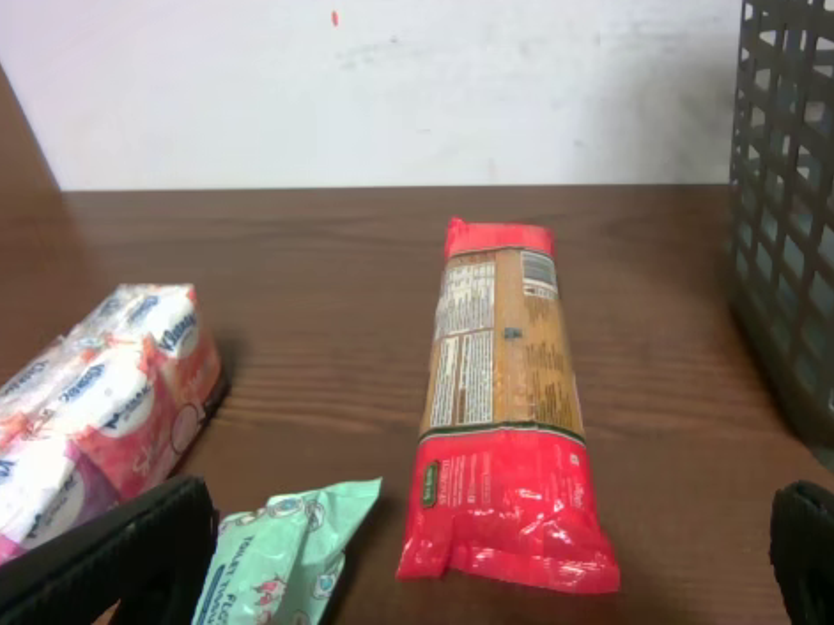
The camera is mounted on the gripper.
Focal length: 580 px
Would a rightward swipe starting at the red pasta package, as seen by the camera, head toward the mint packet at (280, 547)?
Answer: no
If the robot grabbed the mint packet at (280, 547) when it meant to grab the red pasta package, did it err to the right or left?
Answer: left
